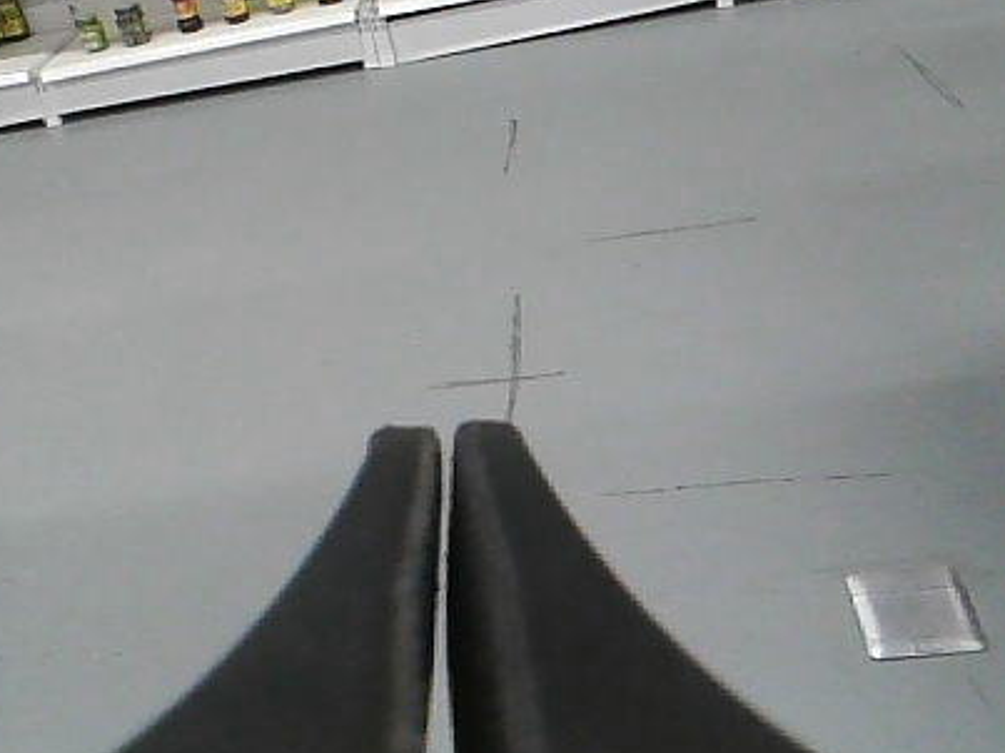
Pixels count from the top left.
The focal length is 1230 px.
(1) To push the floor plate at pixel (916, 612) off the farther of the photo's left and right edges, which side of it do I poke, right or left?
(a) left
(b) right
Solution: (b)
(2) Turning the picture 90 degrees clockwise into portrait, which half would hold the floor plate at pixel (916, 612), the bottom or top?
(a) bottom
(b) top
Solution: (a)
